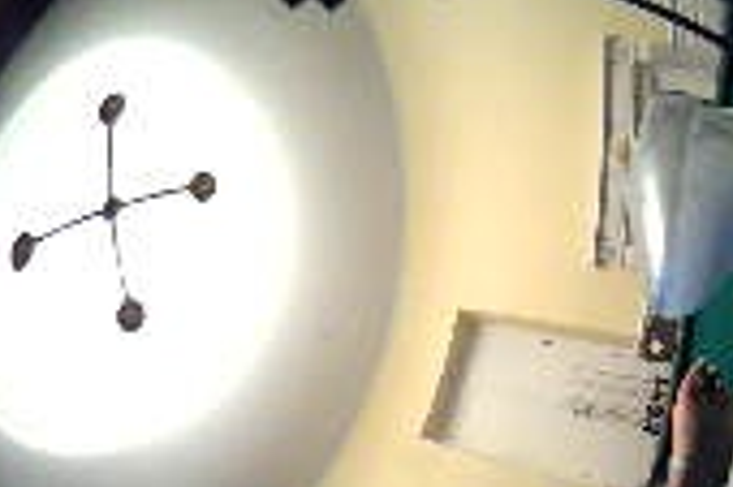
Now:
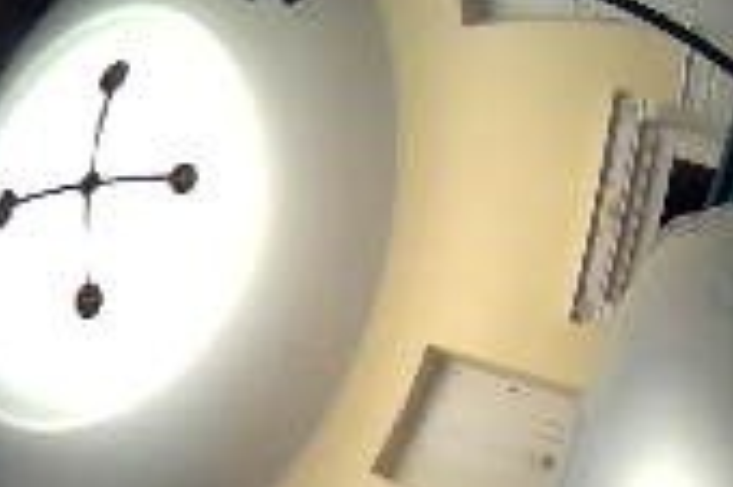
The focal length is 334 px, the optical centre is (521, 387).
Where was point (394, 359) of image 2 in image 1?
[428, 328]
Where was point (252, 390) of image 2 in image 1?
[297, 377]
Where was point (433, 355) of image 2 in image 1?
[465, 319]
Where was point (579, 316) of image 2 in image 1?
[604, 262]
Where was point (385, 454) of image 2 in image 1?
[432, 419]
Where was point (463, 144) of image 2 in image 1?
[463, 111]
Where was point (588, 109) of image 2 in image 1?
[581, 61]
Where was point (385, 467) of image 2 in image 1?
[433, 431]
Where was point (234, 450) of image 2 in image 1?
[289, 436]
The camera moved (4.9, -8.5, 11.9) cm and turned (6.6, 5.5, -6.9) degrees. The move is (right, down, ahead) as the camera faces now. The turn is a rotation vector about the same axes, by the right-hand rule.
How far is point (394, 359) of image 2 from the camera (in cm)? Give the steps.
Match in image 1: (428, 328)
Lens distortion: small
Corrected for the turn = (428, 328) rotated by (-6.6, -5.5, 6.9) degrees = (400, 353)
Parallax in x = 400 - 394 = 6 px, too small to triangulate
Depth ~ 386.0 cm
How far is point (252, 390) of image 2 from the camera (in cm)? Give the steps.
Match in image 1: (297, 377)
Lens distortion: too large to triangulate
Depth ~ 267.1 cm
